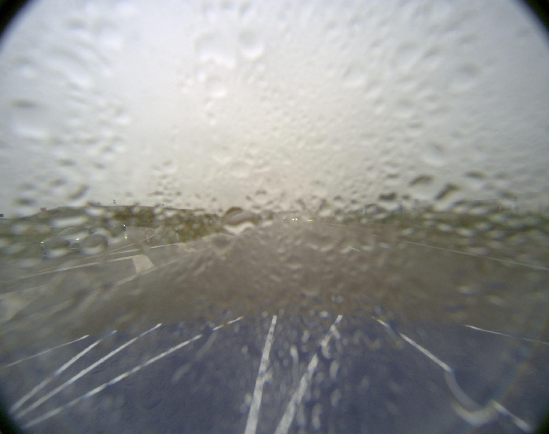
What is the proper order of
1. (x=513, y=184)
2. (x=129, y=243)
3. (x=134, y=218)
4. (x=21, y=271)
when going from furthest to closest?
(x=134, y=218)
(x=129, y=243)
(x=21, y=271)
(x=513, y=184)

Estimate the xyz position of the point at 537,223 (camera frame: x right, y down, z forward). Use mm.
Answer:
(9040, 165, 6642)

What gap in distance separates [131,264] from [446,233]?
14.3 metres

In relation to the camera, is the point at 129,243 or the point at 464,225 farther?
the point at 129,243

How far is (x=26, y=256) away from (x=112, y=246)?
447cm

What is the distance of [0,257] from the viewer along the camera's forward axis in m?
12.5

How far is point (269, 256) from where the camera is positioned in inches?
321

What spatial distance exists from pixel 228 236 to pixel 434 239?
14.6 meters

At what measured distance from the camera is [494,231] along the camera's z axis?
25.1 feet

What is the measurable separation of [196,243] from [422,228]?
1440cm

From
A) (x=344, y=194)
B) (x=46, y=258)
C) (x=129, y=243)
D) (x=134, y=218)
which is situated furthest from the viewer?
(x=134, y=218)

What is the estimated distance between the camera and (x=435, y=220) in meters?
11.1

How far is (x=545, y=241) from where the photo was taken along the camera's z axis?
597 centimetres

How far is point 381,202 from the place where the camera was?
37.7 metres

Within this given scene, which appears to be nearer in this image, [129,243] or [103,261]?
[103,261]

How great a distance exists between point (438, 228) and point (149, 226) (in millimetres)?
46937

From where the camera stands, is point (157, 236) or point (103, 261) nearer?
point (103, 261)

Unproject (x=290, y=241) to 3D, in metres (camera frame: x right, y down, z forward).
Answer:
(1.03, 1.46, 12.92)

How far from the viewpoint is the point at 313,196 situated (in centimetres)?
359

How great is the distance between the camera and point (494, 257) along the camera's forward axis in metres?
7.29

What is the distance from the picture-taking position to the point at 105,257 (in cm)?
928

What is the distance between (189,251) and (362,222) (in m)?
16.9

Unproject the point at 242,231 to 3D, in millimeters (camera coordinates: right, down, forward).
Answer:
(-4129, 1489, 24307)
